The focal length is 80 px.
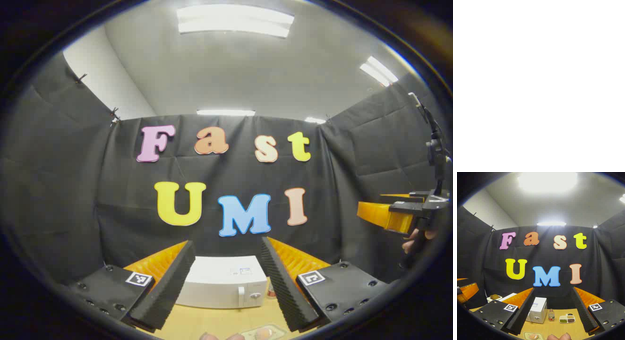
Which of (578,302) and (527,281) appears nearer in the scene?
(578,302)

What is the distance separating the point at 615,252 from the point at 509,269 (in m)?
1.344

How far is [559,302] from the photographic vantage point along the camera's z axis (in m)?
0.729

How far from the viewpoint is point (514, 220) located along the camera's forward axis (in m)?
2.816

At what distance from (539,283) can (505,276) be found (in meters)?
0.489

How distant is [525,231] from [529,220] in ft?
7.183

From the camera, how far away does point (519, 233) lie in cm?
111.2

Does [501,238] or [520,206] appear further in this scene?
[520,206]

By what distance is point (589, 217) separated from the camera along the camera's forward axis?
2.036 m

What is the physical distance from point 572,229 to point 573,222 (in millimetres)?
2064

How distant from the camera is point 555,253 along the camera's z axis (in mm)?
940

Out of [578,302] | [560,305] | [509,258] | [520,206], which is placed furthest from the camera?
[520,206]

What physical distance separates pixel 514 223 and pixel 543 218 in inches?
52.93

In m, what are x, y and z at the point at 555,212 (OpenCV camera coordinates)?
(0.458, -1.795, 2.217)

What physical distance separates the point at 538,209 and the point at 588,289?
2864 mm

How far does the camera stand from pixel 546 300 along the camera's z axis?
0.613 metres

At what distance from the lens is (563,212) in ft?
7.096

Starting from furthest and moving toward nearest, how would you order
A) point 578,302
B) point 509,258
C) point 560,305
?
point 509,258
point 560,305
point 578,302

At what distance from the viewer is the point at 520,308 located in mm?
70

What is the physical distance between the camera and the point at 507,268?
0.953 m

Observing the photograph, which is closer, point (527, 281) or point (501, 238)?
point (527, 281)

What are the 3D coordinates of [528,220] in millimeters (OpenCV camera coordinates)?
(-584, -1714, 2861)

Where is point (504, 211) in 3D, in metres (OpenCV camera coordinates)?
(-1.537, -1.953, 2.142)
